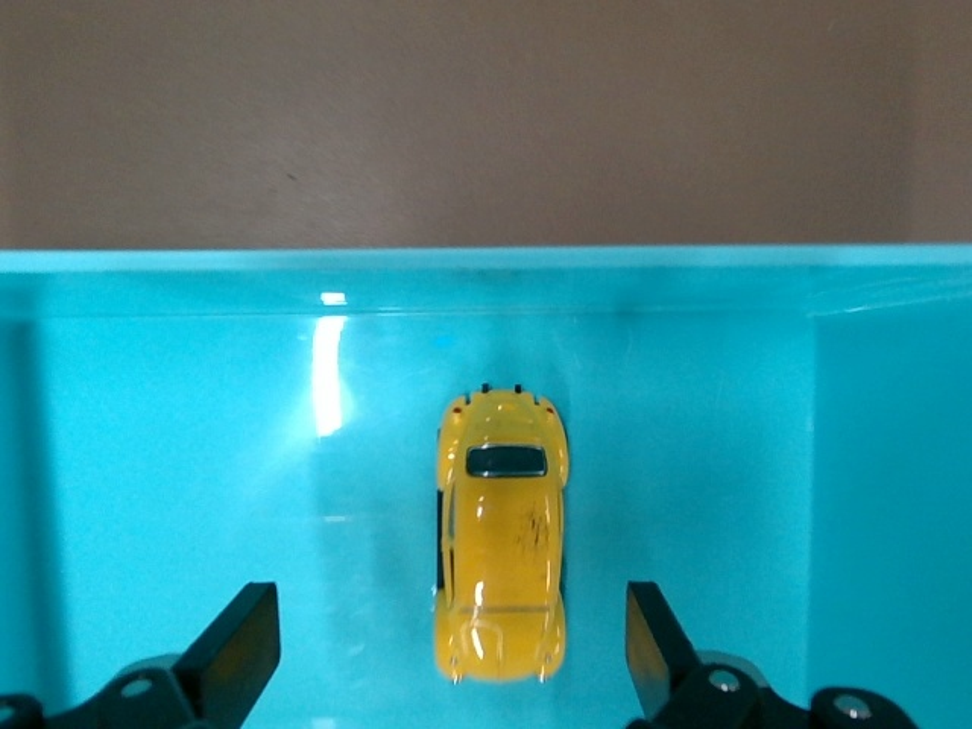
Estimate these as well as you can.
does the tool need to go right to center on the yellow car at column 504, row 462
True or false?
True.

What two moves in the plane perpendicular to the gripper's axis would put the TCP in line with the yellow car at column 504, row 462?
Right by 1.5 centimeters, up by 3.2 centimeters.

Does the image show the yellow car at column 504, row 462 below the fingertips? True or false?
False.

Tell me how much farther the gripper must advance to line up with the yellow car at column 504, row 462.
2.1 centimeters.

